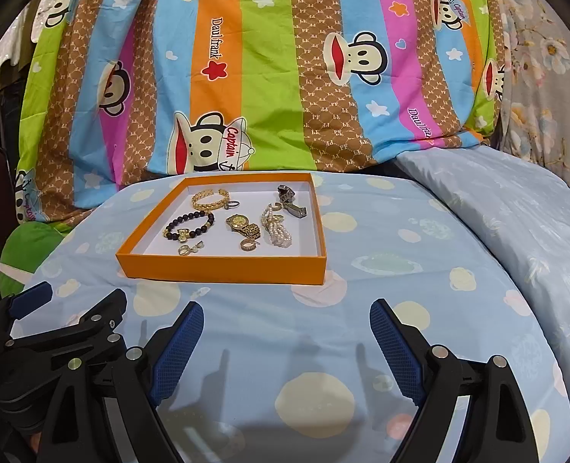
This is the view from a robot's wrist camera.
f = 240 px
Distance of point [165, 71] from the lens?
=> It's roughly 44.6 centimetres from the lens.
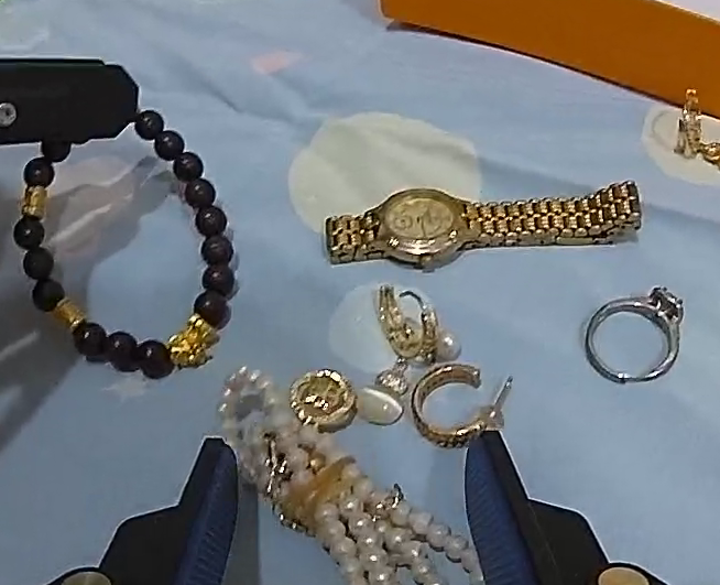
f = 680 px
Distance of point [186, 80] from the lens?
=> It's roughly 22.5 centimetres from the lens.
